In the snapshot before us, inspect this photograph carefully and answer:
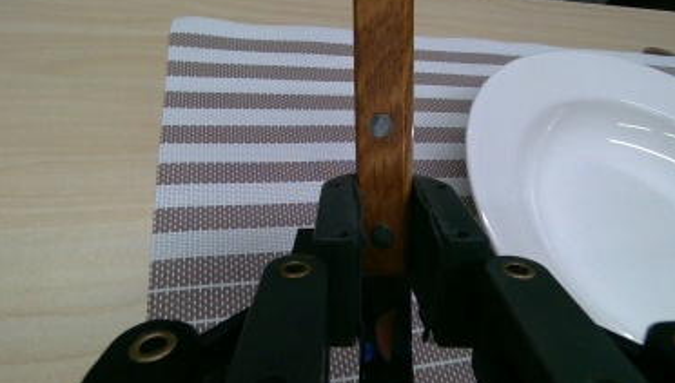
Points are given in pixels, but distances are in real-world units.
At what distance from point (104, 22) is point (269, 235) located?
0.523 feet

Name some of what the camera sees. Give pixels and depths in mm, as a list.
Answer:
- wood-handled utensil [383, 82]: 91 mm

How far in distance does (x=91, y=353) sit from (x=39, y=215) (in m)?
0.06

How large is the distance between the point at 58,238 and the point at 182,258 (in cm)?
4.5

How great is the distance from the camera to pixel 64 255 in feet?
0.48

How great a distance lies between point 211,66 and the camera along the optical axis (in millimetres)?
214

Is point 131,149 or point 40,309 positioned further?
point 131,149

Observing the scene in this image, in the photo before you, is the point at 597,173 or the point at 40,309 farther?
the point at 597,173

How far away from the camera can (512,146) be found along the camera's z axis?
177 mm

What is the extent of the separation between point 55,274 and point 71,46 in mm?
127

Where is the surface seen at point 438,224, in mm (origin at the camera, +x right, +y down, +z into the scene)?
(21, 7, 81)

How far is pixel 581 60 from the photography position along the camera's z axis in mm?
215

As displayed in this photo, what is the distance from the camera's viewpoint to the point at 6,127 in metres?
0.17

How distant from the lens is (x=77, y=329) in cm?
13.3

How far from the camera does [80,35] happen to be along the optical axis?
0.21 metres

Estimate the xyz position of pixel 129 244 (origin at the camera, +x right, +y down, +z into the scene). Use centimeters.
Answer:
(-7.9, 2.0, 15.2)

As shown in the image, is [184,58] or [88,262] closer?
[88,262]

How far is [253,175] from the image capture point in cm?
17.9
